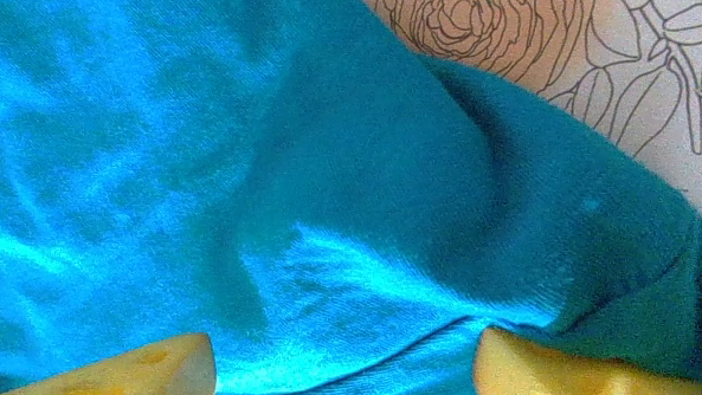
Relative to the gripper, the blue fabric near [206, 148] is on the left.
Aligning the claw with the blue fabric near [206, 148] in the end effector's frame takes 3.1cm to the left and 3.5cm up.
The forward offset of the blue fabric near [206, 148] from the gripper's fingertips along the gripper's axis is 2.4cm.
